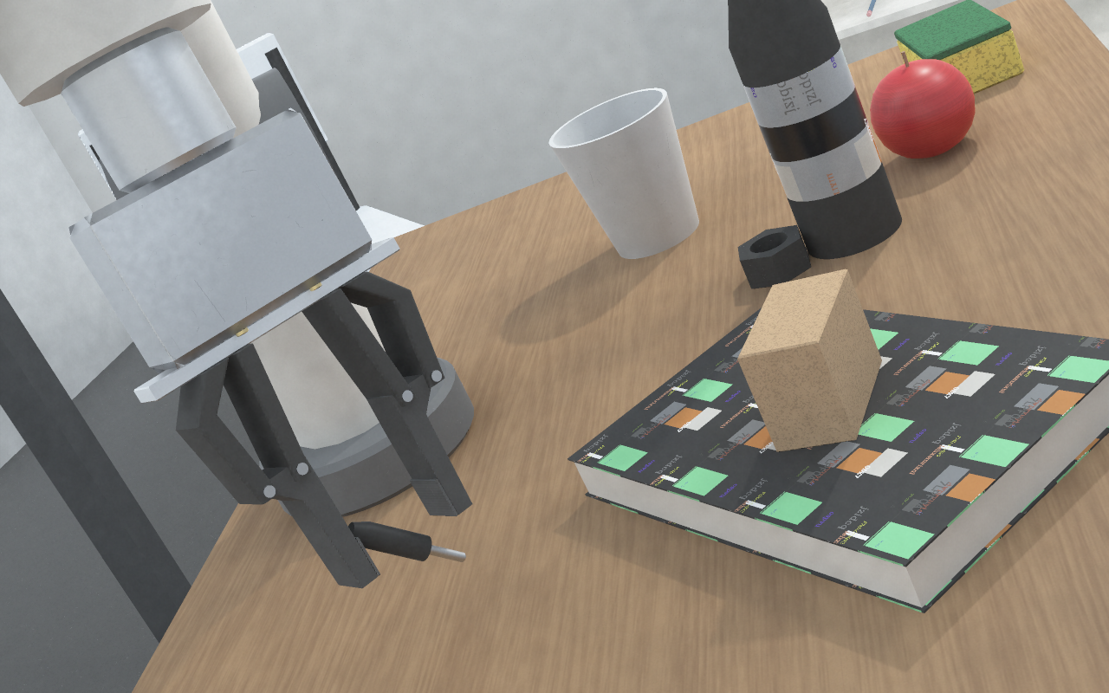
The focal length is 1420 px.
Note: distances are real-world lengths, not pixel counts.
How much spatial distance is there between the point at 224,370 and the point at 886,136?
21.41 inches

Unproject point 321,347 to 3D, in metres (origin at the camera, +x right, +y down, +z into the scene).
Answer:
(-0.133, 0.001, 0.811)

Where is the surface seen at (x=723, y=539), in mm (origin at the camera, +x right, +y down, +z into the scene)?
(76, 87, 640)

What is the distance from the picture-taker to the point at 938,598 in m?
0.544

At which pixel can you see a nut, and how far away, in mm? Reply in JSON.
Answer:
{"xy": [774, 256], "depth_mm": 846}

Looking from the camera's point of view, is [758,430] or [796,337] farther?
[758,430]

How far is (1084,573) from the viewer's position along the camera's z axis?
52.3 centimetres

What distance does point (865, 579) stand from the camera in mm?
563

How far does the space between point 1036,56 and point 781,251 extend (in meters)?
0.304

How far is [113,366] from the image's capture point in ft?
14.485

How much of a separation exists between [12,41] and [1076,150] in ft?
2.018

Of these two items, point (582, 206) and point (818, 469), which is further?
point (582, 206)

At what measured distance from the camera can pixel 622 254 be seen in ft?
3.290

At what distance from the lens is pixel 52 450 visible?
2282mm

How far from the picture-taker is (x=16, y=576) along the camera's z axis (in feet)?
10.599

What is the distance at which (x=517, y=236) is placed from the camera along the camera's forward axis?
3.774 ft

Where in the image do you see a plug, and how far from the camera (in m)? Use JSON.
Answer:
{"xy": [400, 542], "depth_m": 0.551}

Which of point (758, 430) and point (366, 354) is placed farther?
point (758, 430)

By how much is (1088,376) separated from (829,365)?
0.106m
